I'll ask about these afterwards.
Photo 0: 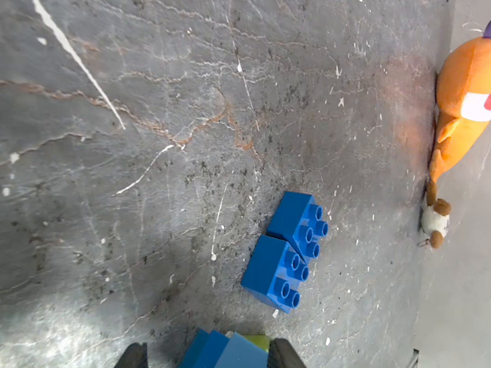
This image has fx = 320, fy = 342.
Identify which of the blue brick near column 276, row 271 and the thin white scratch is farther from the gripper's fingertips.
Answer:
The blue brick
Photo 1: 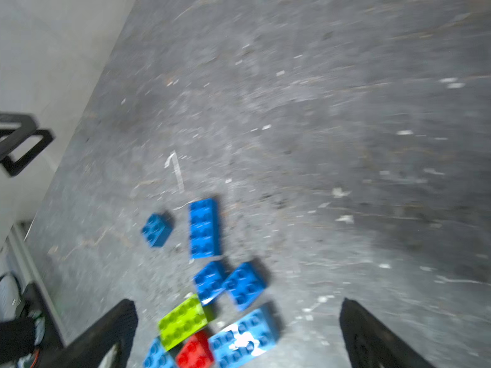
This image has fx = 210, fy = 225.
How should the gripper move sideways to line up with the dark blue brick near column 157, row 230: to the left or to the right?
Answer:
Left
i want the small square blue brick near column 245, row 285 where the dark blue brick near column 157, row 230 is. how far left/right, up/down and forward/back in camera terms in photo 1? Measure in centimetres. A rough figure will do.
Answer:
12 cm left, then 4 cm up, then 7 cm forward
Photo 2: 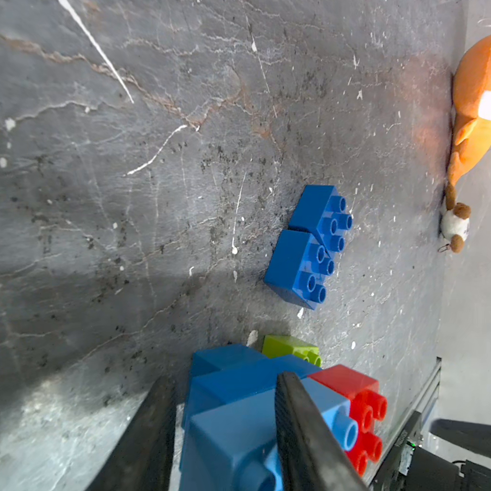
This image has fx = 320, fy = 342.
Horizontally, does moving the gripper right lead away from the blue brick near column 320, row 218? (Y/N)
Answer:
N
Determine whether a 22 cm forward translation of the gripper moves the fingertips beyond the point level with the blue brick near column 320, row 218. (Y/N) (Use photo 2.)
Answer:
Y
